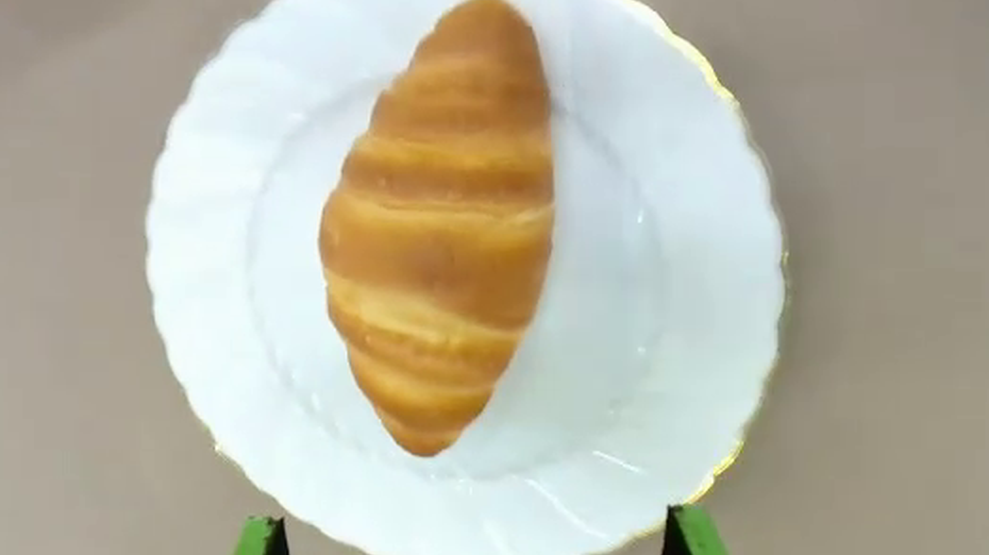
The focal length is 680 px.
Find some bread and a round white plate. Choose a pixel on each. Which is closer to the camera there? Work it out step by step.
Bread: pixel (438, 214), depth ≈ 17.3 cm
Round white plate: pixel (633, 386), depth ≈ 22.1 cm
Comparison: 17.3 < 22.1
Answer: bread
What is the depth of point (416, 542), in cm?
25.7
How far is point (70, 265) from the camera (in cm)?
25.9
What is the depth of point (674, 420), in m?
0.22
